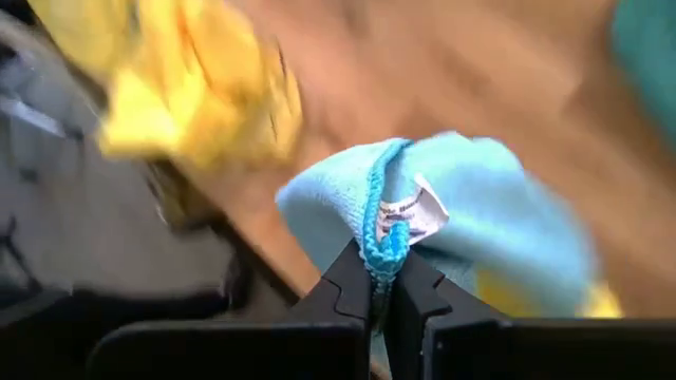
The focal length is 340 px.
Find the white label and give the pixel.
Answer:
(426, 214)

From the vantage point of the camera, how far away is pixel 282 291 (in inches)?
14.42

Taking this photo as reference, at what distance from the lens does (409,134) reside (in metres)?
0.32

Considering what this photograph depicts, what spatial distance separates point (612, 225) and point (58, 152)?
194.9 cm

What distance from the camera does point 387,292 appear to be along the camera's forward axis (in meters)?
0.08

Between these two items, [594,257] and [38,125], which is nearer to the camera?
[594,257]

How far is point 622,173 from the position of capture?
0.27 metres

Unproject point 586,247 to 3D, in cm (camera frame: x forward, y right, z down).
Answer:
(27.6, 19.7, 4.6)

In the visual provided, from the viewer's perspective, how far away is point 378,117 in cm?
33.4

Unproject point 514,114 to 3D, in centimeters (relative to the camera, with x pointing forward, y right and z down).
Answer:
(29.5, 14.7, -6.6)

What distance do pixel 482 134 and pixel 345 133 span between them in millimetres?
128

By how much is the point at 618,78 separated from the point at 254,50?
1.046 feet

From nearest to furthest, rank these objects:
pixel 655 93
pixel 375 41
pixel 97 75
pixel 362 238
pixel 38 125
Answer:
pixel 362 238 < pixel 655 93 < pixel 375 41 < pixel 97 75 < pixel 38 125

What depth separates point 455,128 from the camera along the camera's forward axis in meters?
0.31

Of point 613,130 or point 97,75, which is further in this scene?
point 97,75

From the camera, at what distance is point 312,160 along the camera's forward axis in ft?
1.17

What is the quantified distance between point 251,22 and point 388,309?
0.39 meters

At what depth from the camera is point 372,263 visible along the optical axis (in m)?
0.08
